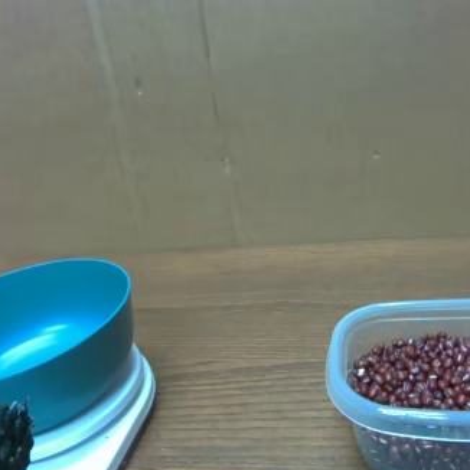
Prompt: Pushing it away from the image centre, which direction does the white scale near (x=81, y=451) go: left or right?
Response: Left.

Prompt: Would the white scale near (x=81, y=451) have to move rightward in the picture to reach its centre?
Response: Yes.

